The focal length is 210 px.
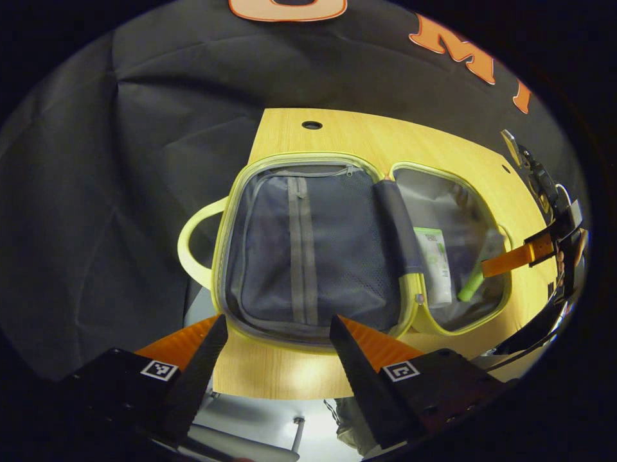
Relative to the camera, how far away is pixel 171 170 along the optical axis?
0.560 m

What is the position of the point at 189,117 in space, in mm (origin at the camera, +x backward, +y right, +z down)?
(-465, -350, -408)

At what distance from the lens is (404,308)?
0.651 feet

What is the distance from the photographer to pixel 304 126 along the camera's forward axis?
0.502 m

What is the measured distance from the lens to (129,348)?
0.367m

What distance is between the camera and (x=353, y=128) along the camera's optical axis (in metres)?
0.516

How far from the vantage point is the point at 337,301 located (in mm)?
227

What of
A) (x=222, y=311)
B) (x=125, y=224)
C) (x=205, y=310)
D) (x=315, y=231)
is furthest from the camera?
(x=205, y=310)

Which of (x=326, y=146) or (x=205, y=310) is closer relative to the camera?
(x=326, y=146)

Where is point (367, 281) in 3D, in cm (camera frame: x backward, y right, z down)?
(-23.6, 7.4, 6.8)

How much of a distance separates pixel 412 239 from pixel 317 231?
127 millimetres

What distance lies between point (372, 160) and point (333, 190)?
20.5cm

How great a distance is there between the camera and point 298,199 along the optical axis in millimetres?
305

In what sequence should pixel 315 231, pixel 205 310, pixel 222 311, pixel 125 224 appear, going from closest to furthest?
pixel 222 311, pixel 315 231, pixel 125 224, pixel 205 310

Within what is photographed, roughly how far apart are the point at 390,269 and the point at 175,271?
859 mm

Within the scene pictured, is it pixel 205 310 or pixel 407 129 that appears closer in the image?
pixel 407 129

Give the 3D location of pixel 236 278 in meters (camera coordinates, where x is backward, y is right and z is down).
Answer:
(-0.227, -0.084, 0.064)

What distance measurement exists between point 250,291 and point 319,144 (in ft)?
1.335

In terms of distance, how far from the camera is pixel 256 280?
0.233 metres

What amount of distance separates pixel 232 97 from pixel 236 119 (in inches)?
3.62

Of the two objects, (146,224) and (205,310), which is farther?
(205,310)

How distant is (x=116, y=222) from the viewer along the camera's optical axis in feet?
1.266

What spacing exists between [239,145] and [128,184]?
0.410 metres
